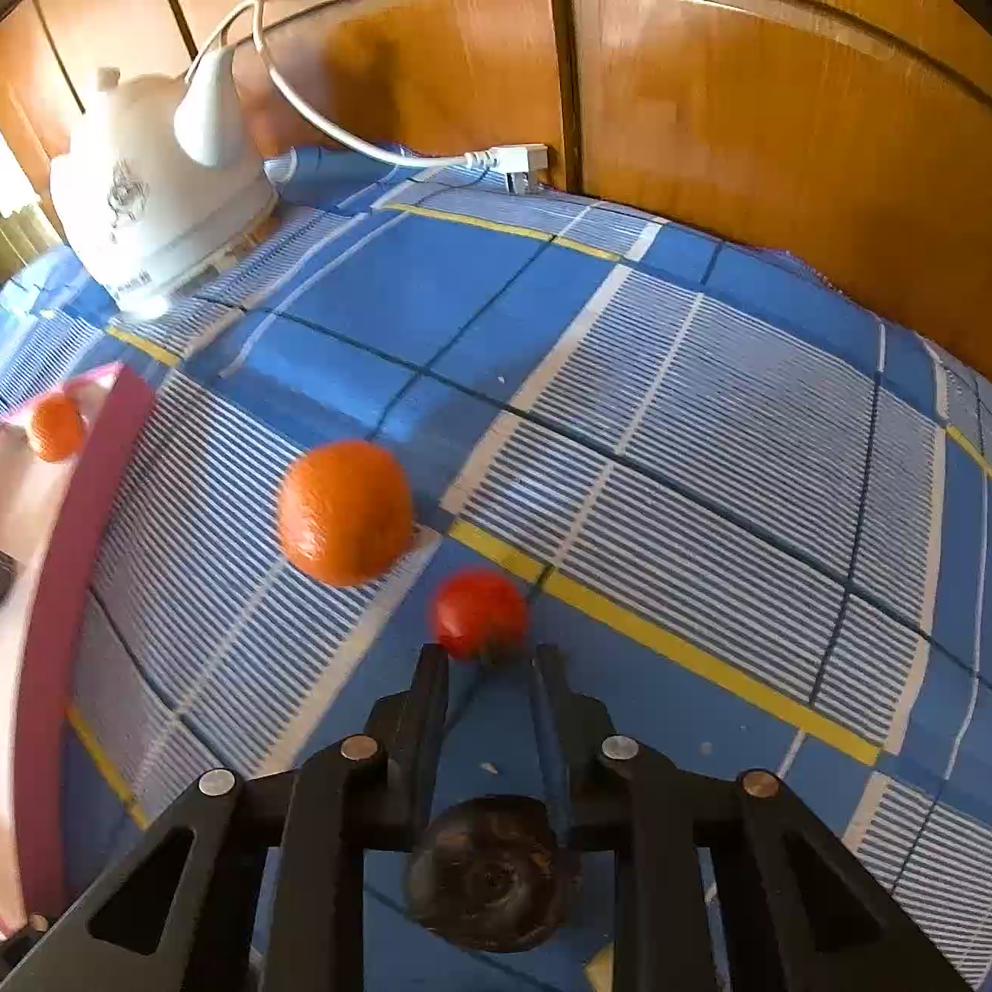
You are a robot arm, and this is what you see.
To move the orange at pixel (346, 512) to the centre of the picture, should it be slid left or right?
=> right
Is the orange at pixel (346, 512) farther from the right or left edge of the photo?
=> right
